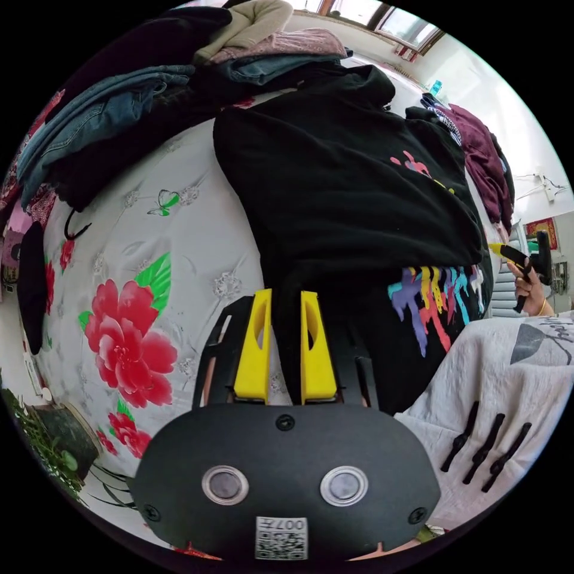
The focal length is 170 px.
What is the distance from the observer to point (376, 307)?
213 millimetres

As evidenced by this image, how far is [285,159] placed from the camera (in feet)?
0.626

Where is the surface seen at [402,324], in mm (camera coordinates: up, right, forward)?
(-50, 172, 219)

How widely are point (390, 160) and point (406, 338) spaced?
1.115ft

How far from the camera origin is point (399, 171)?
0.765 feet

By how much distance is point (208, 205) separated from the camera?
0.680 feet

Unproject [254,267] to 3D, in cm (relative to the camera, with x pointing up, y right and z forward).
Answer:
(3.1, -4.4, 21.3)

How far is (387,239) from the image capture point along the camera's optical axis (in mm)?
204

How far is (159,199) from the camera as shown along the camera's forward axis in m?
0.196

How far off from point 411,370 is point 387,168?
33.5cm

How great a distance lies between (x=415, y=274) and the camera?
22.3 centimetres

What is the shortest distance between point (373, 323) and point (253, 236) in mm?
200

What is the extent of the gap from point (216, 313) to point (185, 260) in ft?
0.275

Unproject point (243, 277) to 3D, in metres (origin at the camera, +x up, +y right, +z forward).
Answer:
(0.017, -0.058, 0.210)

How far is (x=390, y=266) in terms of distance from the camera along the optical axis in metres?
0.205

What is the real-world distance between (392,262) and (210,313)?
0.829ft

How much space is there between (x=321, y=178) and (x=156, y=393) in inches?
15.72

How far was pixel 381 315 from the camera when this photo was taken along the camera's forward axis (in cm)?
21.3
